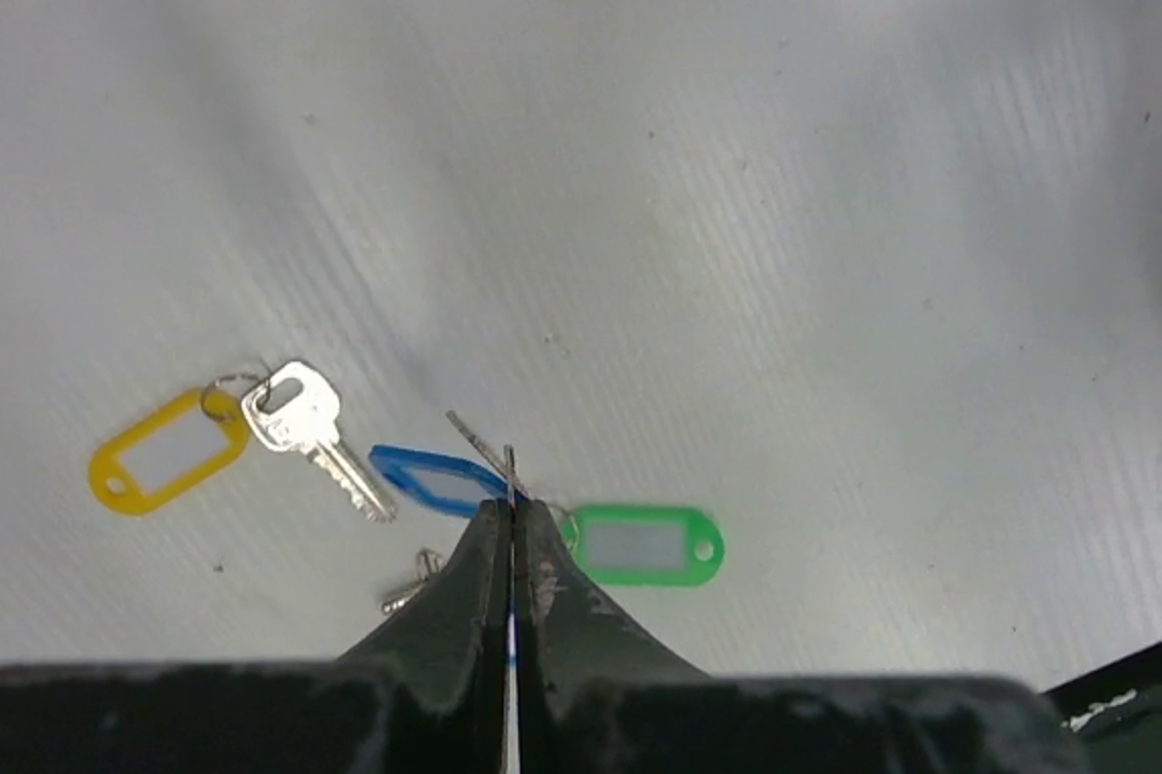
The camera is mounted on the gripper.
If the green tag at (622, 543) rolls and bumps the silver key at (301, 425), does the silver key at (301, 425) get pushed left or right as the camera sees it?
left
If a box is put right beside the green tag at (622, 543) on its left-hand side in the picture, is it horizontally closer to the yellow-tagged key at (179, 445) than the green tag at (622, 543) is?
yes
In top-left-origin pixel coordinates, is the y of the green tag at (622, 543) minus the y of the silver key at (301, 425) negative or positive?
positive
